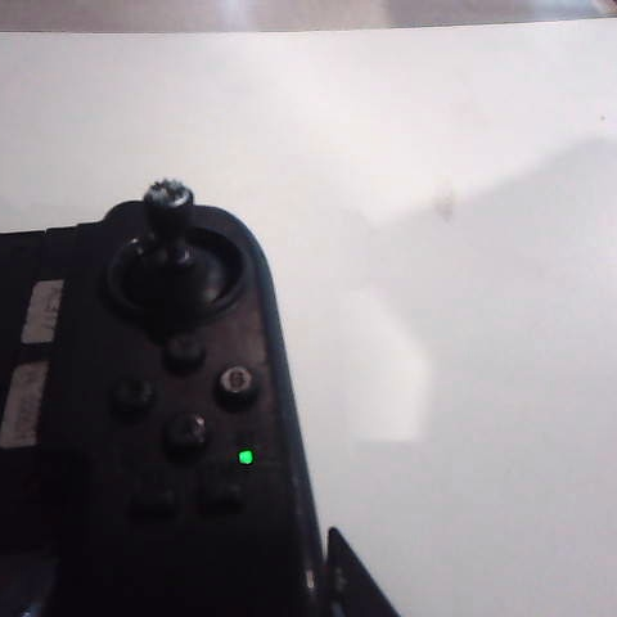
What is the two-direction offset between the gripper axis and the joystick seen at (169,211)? 0.7 cm left, 4.1 cm up.
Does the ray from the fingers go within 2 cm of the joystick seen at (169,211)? Nope.
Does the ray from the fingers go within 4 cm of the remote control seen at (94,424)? Yep.
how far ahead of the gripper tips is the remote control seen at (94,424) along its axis 0.9 cm.
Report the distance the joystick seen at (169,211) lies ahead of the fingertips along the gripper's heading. 3.7 cm.
